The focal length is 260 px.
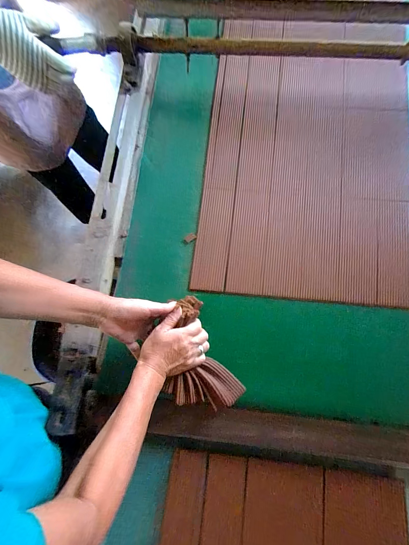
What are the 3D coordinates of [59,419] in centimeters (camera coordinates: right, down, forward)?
(-26.4, 27.9, 44.3)

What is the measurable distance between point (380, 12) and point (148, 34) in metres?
0.488

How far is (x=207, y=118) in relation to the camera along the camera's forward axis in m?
0.740

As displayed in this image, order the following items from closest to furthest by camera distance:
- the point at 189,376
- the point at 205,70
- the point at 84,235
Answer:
the point at 189,376 < the point at 205,70 < the point at 84,235

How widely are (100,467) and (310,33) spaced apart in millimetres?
855

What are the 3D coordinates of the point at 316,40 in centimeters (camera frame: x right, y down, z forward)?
(23.6, -45.9, 61.1)

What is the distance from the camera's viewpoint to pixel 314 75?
634 mm

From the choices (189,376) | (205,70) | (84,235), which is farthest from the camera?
(84,235)

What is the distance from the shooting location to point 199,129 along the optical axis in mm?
741

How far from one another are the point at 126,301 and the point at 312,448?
439 millimetres

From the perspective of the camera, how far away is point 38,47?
586mm

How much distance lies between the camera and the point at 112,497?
0.873ft

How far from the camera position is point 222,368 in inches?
18.27

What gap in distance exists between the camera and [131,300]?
0.430 meters

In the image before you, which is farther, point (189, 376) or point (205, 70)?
point (205, 70)

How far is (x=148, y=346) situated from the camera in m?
0.416

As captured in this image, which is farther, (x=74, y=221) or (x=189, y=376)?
(x=74, y=221)

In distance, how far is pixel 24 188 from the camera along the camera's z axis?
67.98 inches

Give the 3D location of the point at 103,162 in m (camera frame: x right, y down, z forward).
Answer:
(-0.495, -0.496, 1.418)

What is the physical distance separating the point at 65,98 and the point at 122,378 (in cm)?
108.4

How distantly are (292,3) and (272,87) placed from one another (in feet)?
0.409

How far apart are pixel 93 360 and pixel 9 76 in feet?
2.858

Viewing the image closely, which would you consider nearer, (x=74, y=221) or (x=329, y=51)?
(x=329, y=51)
